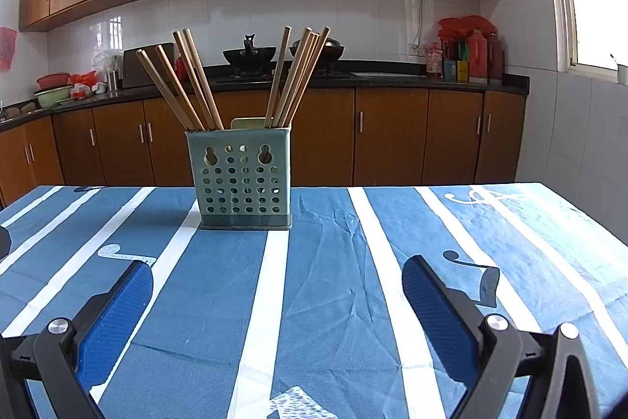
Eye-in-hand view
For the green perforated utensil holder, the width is 12.8 centimeters.
